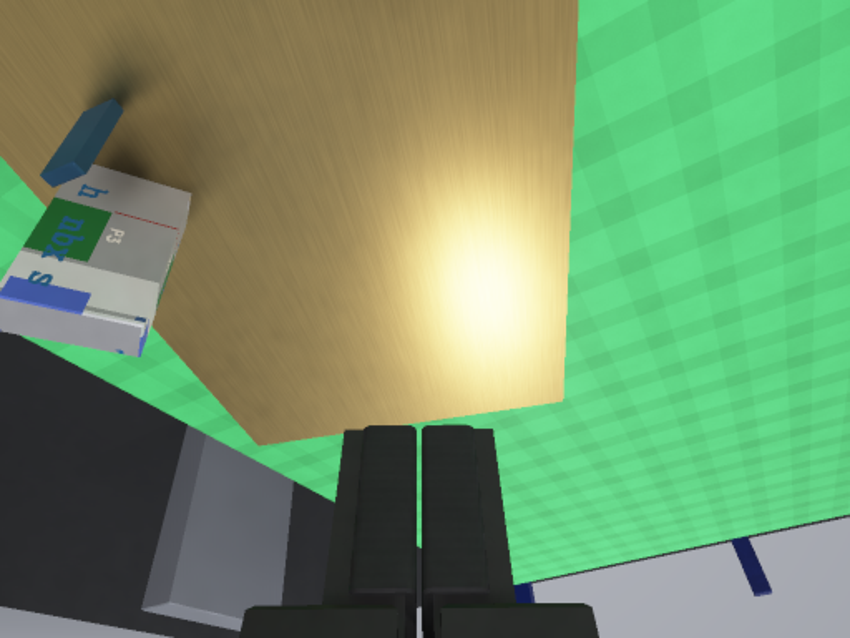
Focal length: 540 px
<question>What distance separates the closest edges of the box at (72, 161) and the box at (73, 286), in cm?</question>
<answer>2.4</answer>
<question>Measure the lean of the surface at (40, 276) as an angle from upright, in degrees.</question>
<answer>0</answer>
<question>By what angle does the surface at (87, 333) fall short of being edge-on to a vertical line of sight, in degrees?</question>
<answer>90</answer>
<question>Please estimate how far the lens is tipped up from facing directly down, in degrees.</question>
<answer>49</answer>
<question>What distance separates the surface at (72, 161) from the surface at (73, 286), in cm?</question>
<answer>5.0</answer>
